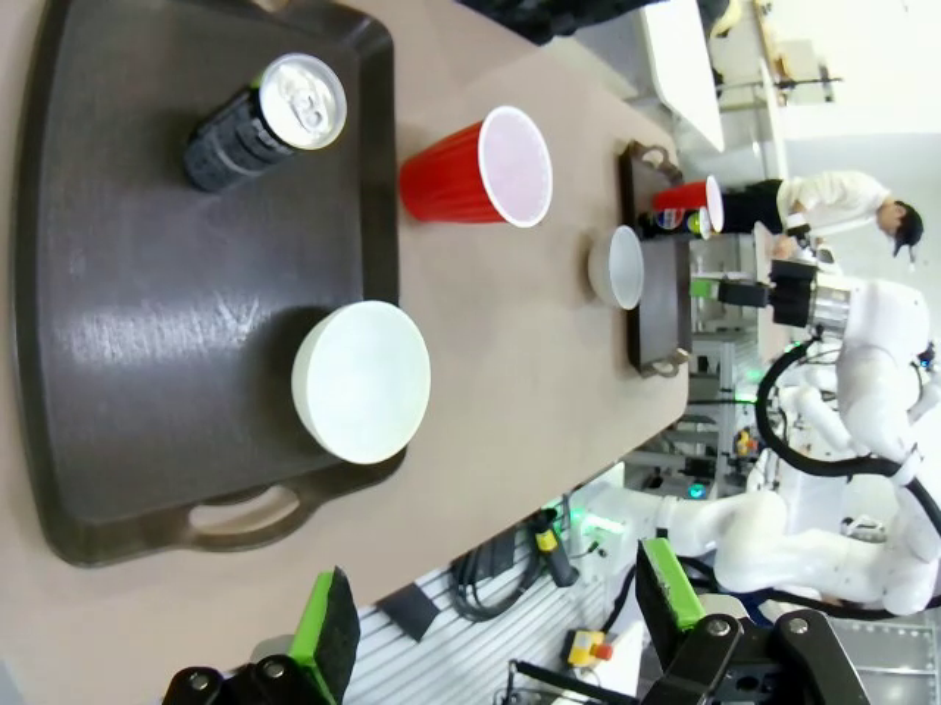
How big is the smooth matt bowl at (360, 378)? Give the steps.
Real size ~ 10.9 cm
Opposite edges: (360, 303), (360, 463)
Size in the image = 463 - 303 = 160 px
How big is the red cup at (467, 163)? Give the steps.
Real size ~ 12.3 cm
Opposite edges: (408, 160), (551, 169)
Size in the image = sqrt((551 - 408)**2 + (169 - 160)**2) = 143 px
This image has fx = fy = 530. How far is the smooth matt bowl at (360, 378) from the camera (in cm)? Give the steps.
Depth = focal length * real size / size in the image = 530 * 10.9 / 160 = 36.1 cm
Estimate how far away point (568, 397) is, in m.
0.685
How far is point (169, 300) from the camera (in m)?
0.297
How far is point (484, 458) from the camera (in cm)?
55.6
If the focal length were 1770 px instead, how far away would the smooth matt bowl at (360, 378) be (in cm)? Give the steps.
Depth = focal length * real size / size in the image = 1770 * 10.9 / 160 = 120.6 cm
